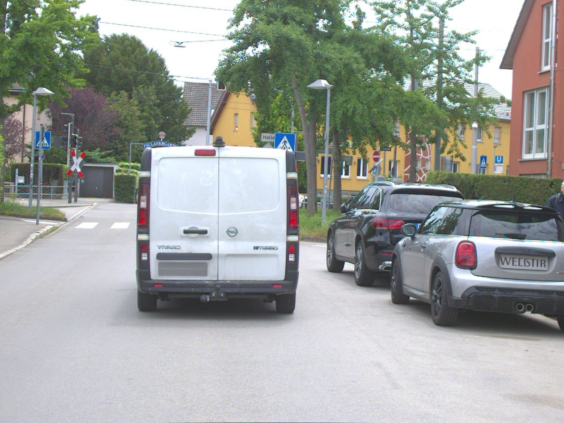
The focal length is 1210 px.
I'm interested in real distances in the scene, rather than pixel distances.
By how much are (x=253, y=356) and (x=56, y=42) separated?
30503 millimetres

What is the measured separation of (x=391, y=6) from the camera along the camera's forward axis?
5072 centimetres

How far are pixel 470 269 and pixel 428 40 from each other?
3973cm

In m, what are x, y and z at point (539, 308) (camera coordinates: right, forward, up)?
(2.79, 13.15, -1.04)

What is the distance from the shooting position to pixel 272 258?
13.1m

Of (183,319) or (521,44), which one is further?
(521,44)

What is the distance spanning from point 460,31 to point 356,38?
10.2 metres

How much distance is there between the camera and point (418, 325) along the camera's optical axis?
1349cm

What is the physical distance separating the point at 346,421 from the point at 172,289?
202 inches

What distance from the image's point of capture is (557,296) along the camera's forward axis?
43.1ft

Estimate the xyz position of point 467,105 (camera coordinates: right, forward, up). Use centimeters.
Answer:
(820, 5339, 464)

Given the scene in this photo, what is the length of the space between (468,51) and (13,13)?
776 inches

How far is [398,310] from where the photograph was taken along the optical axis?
15184 mm

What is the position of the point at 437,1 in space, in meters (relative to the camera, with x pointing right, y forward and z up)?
(6.61, 51.52, 8.88)

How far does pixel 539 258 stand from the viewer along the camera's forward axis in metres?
13.2

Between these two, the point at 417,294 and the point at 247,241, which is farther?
the point at 417,294

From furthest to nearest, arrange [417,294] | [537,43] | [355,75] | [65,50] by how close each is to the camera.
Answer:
[65,50] → [537,43] → [355,75] → [417,294]

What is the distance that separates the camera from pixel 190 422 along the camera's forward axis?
25.4ft

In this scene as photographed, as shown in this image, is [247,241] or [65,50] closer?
[247,241]

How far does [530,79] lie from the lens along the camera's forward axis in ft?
132

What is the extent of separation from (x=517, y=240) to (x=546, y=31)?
26856 mm

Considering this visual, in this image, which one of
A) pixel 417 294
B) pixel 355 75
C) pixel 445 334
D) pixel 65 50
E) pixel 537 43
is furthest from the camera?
pixel 65 50

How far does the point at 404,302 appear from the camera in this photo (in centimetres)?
1600
